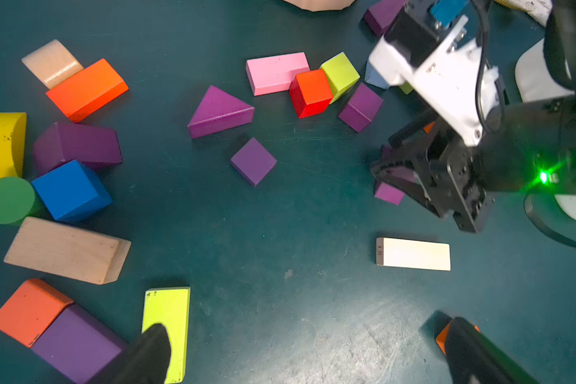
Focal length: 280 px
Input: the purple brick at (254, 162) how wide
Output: 3.1 cm.
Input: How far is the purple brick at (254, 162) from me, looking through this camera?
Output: 24.4 cm.
